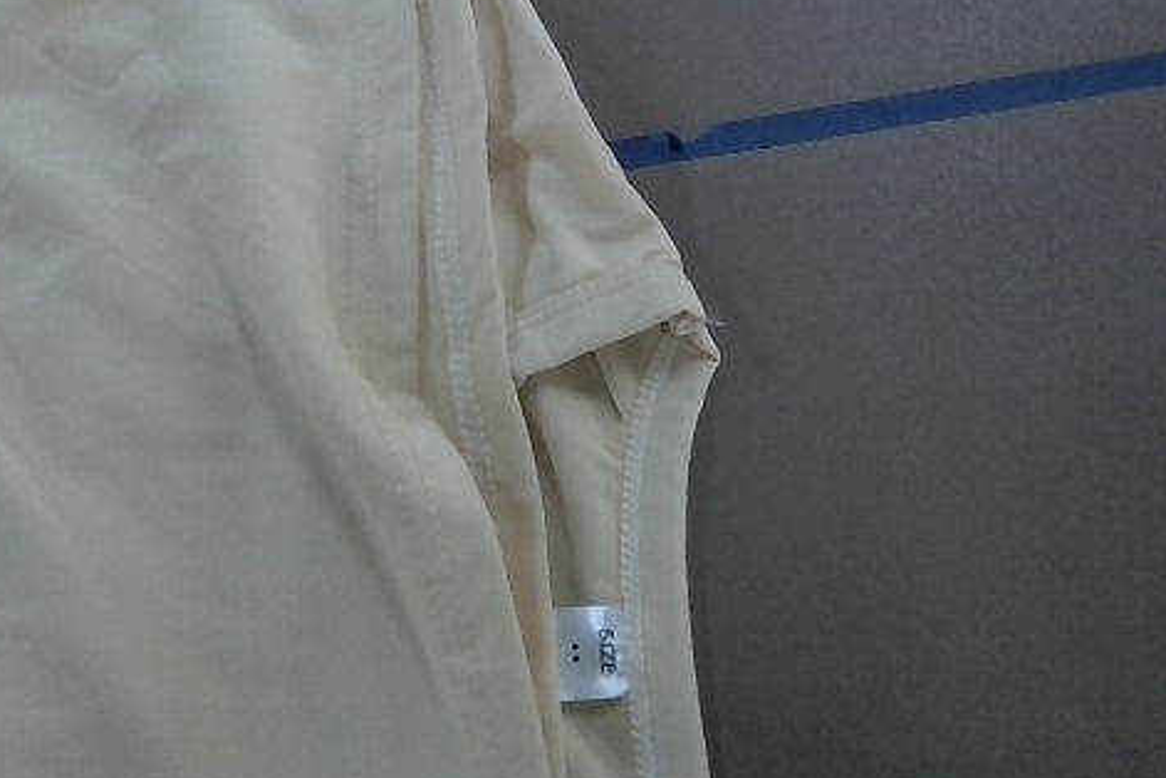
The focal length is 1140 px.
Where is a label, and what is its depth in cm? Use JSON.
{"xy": [590, 633], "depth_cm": 26.4}
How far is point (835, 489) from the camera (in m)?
0.272
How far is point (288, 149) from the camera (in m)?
0.325
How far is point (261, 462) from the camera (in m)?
0.299
